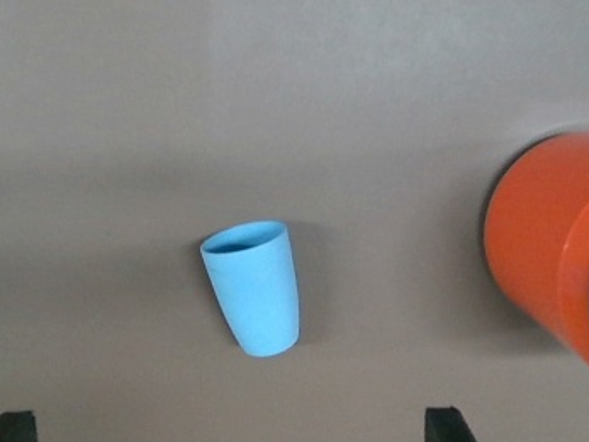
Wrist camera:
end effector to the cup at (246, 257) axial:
39.5 centimeters
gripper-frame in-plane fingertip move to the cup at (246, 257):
1.0 centimeters to the left and 5.3 centimeters down
